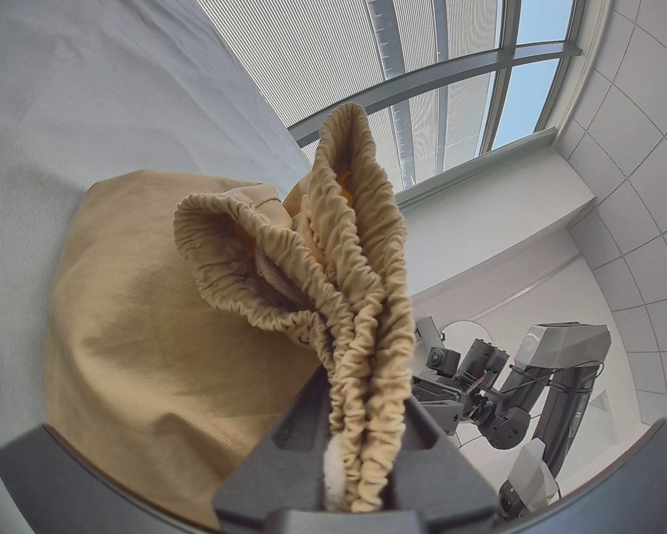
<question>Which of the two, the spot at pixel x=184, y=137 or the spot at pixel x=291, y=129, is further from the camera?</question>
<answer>the spot at pixel x=291, y=129</answer>
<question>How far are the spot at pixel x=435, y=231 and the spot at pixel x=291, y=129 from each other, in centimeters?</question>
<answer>146 centimetres</answer>
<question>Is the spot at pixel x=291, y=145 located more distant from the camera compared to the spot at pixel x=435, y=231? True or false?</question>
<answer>false</answer>
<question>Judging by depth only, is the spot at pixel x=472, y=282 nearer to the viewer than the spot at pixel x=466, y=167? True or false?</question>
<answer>false</answer>
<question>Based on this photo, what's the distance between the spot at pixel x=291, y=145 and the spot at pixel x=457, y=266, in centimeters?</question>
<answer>163 centimetres</answer>
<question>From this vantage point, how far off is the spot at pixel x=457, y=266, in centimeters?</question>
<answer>180 centimetres</answer>
